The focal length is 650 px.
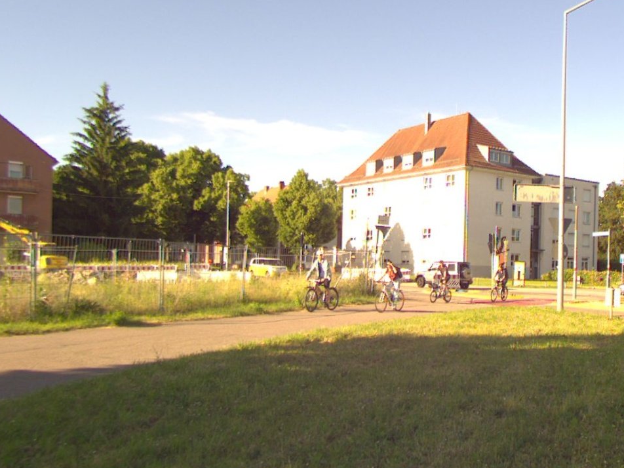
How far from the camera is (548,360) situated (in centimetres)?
888

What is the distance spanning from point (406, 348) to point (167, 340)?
179 inches

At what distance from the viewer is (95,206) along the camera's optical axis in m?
69.0

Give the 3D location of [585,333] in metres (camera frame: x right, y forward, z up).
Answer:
(5.52, 12.55, -1.93)

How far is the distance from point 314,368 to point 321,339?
3.21 meters

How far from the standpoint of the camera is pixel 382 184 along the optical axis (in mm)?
79713

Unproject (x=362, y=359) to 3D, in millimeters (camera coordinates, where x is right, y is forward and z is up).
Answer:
(781, 9831, -1849)

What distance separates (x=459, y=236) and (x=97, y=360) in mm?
60397

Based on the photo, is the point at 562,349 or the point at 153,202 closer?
the point at 562,349

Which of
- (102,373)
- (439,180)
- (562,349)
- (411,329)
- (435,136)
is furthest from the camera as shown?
(435,136)

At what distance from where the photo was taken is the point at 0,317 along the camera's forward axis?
1439 centimetres

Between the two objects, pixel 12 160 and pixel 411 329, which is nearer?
pixel 411 329

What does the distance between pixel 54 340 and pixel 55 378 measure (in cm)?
350

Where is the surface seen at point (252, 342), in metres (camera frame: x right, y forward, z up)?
(-1.01, 11.42, -1.82)

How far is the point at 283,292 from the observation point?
937 inches

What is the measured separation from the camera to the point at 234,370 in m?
8.69

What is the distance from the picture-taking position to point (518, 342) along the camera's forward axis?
1121 cm

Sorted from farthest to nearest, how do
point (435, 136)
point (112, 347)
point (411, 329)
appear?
point (435, 136) > point (411, 329) > point (112, 347)

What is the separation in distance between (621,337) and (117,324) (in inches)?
408

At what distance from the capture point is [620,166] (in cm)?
4415

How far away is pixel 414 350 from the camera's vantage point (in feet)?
35.0

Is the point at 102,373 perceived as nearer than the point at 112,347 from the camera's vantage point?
Yes

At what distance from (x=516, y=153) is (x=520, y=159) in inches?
37.6
